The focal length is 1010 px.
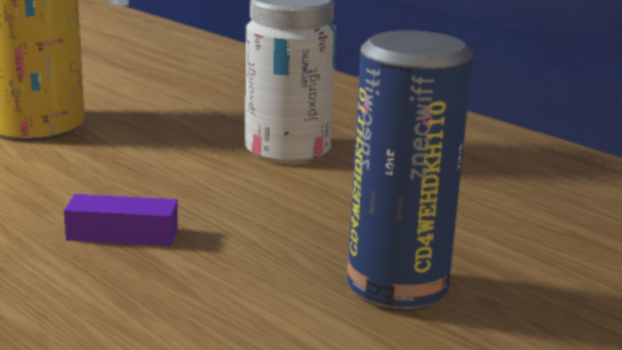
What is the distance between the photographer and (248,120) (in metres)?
0.70

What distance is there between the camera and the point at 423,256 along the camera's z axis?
498 millimetres

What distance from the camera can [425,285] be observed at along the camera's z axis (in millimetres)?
506

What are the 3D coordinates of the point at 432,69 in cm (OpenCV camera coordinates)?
(5.5, -4.8, 46.2)

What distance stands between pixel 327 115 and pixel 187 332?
24.8 cm

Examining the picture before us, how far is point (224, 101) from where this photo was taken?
818 millimetres

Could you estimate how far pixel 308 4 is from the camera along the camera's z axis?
65.9cm

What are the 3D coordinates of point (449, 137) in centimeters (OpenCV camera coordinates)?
(6.5, -1.8, 47.9)

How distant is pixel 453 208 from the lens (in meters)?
0.50

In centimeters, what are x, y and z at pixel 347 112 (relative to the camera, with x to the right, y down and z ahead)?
(2.9, -4.9, 80.3)

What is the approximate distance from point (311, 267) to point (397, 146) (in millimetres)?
109

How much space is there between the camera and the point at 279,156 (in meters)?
0.69

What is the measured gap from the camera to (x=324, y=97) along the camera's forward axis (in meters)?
0.68

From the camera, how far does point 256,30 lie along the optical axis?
0.67 meters
